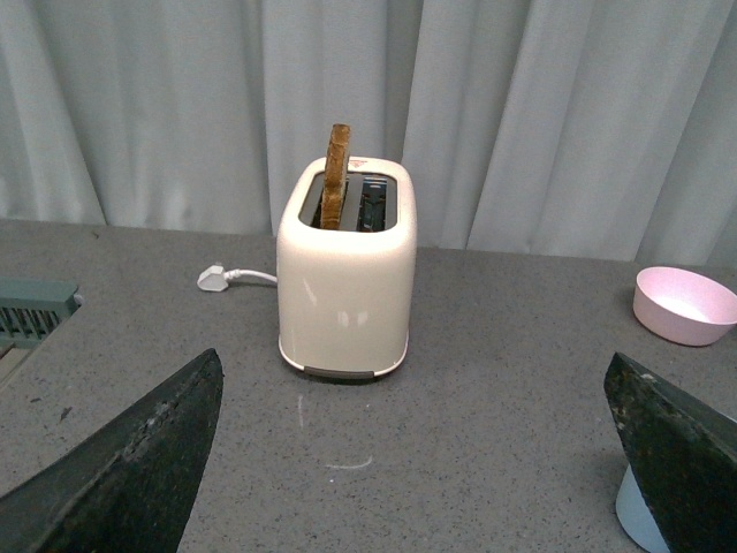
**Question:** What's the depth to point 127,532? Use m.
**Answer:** The camera is 0.067 meters from point 127,532.

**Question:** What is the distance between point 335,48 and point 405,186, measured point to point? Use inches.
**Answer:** approx 8.4 inches

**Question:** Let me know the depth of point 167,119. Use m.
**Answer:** Looks like 0.632 meters.

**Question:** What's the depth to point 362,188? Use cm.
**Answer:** Close to 49.1 centimeters.

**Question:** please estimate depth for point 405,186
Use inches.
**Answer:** It's roughly 19.1 inches from the lens.

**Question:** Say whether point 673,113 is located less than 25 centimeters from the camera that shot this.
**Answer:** nope

